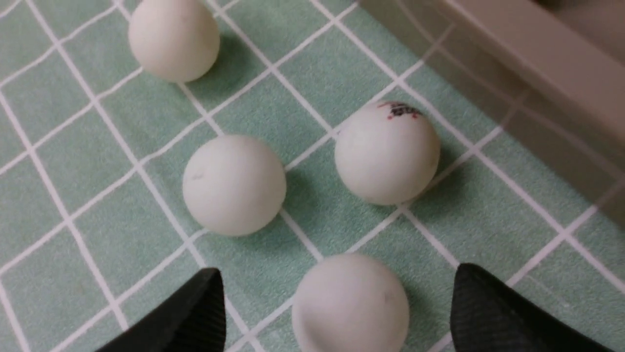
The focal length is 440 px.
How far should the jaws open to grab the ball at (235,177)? approx. 0.038 m
